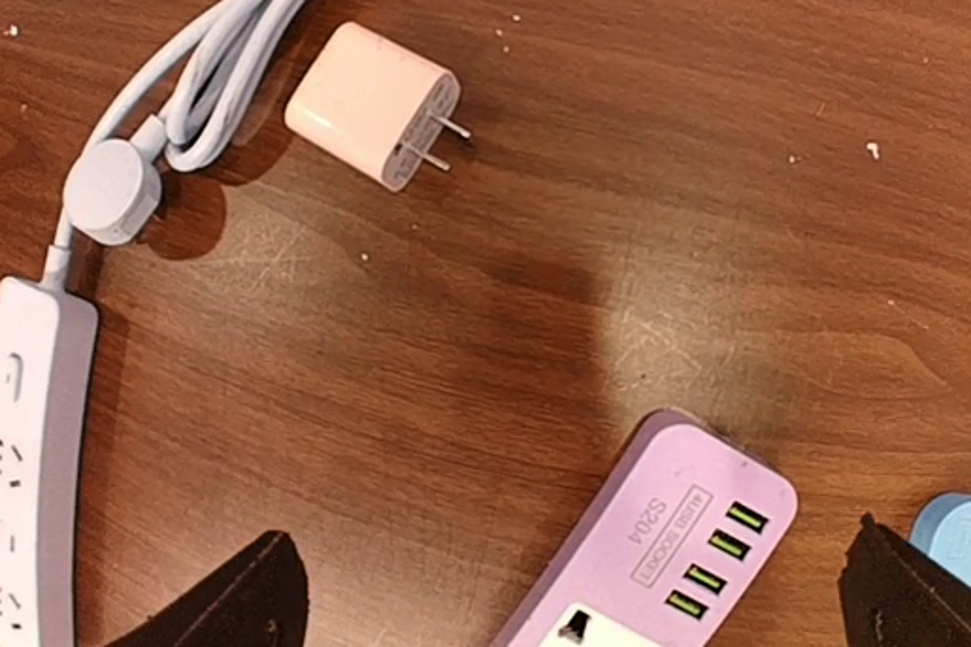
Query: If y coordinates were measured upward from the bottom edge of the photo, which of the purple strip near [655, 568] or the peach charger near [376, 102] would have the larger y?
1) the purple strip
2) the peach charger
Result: 2)
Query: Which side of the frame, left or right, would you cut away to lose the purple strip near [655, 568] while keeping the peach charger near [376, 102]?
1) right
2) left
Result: 1)
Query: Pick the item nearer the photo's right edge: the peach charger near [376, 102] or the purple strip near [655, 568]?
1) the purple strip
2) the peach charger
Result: 1)
